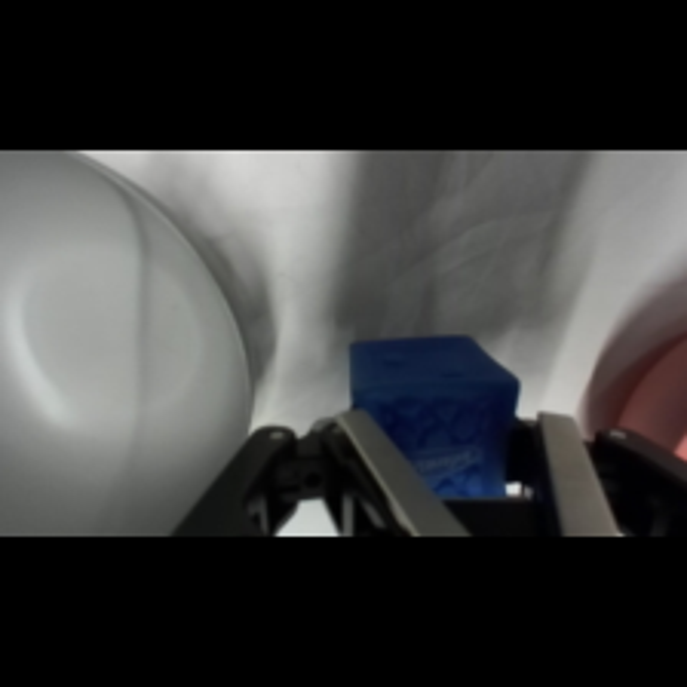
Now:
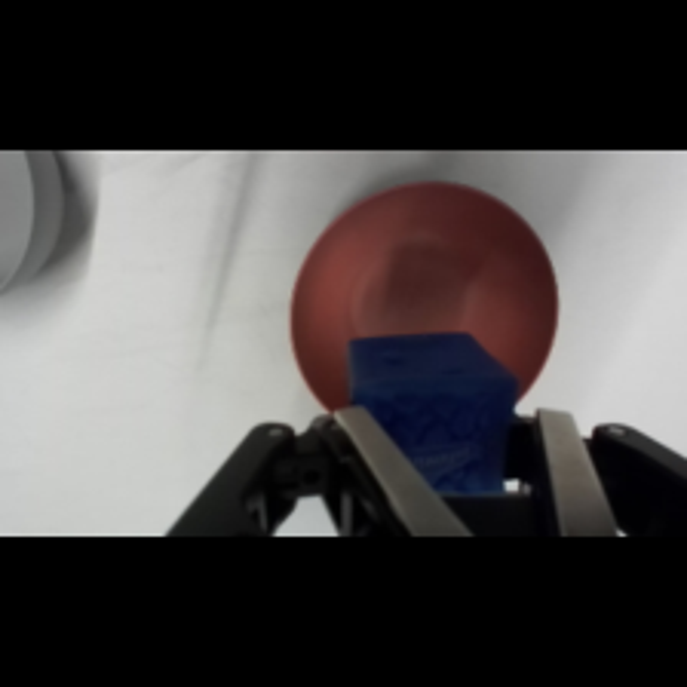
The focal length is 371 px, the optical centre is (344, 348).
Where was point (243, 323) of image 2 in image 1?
hidden
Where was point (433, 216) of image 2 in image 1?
out of view
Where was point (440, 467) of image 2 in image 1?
moved
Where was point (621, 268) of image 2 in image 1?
out of view
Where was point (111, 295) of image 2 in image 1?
hidden
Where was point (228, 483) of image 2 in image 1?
on the gripper
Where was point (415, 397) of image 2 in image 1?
moved
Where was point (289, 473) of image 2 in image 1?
on the gripper
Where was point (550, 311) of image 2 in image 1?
out of view
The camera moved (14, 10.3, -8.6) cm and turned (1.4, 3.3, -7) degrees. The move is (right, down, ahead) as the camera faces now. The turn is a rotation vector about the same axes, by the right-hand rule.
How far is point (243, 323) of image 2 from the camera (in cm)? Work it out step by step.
Match in image 1: hidden, so can't triangulate
Estimated depth ≈ 30.4 cm
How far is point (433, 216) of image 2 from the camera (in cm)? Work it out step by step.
Match in image 1: out of view, so can't triangulate
Estimated depth ≈ 26.1 cm
